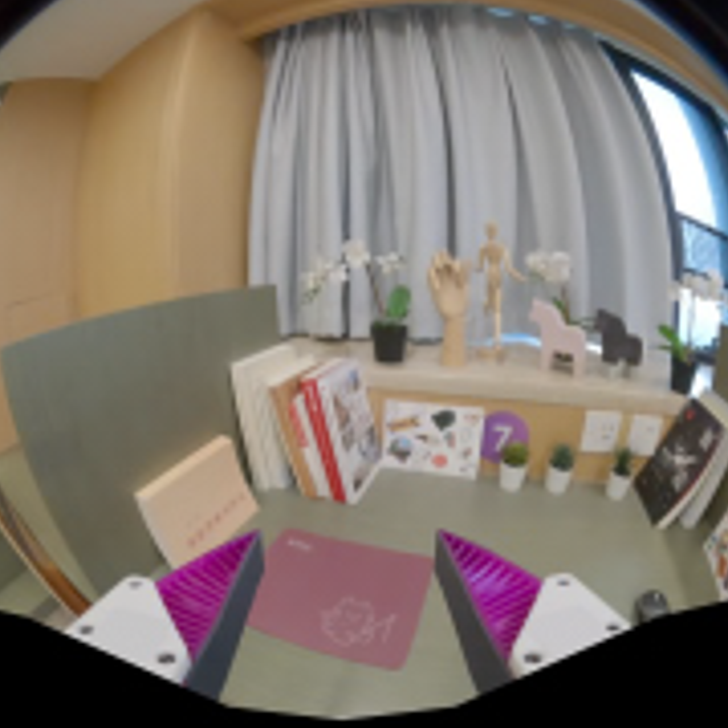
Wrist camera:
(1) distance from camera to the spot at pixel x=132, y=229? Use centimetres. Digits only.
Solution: 91.5
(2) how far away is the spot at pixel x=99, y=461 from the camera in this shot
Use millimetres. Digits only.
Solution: 351
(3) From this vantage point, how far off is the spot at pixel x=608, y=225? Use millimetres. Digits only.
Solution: 841
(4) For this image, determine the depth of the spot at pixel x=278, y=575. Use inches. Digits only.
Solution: 17.9
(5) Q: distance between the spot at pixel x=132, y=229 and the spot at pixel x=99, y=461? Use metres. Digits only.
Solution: 0.900
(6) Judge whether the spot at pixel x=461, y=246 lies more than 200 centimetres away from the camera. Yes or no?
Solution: No
